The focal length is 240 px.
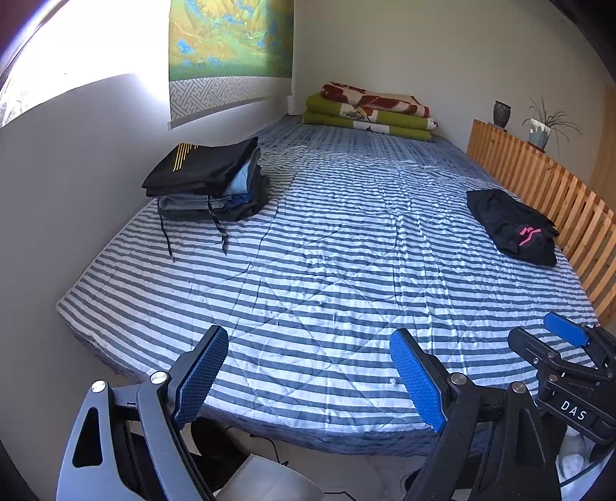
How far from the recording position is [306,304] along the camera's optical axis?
349 mm

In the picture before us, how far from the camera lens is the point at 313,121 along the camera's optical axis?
1.41m

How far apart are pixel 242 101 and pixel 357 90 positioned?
0.96 m

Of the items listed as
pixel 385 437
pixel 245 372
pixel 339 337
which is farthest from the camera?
pixel 339 337

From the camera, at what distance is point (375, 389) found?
0.820 feet

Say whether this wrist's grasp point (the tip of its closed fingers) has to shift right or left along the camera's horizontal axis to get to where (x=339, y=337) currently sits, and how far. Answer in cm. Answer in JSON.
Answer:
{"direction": "right", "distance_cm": 4.1}

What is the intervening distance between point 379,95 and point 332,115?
383 millimetres

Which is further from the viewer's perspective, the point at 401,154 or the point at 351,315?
the point at 401,154

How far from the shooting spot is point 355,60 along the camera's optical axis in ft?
4.42

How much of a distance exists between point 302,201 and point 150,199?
48.2cm

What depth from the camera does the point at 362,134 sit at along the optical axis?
127.4cm

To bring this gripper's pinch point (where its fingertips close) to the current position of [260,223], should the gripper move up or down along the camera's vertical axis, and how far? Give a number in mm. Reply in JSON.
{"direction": "up", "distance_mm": 118}

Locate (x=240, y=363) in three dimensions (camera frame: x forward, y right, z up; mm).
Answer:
(274, -88, -130)

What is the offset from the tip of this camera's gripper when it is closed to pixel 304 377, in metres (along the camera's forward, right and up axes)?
(0.135, -0.006, -0.106)

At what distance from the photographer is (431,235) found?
48.5cm

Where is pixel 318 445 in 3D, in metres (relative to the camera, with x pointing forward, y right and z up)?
(0.230, 0.011, -0.229)

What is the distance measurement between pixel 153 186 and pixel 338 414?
21.76 inches

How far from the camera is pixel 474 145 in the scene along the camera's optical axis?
3.785ft

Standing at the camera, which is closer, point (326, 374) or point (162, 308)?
point (326, 374)

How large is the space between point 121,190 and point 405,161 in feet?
3.32

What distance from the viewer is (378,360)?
0.921ft

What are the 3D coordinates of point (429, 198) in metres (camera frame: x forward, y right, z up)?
(0.613, 0.354, 0.186)

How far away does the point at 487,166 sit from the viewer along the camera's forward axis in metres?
1.02

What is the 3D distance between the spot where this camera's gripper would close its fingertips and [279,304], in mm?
224

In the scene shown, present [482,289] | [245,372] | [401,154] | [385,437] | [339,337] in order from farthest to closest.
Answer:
[401,154], [482,289], [339,337], [245,372], [385,437]

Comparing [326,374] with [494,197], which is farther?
[494,197]

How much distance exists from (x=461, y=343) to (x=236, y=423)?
33.0 cm
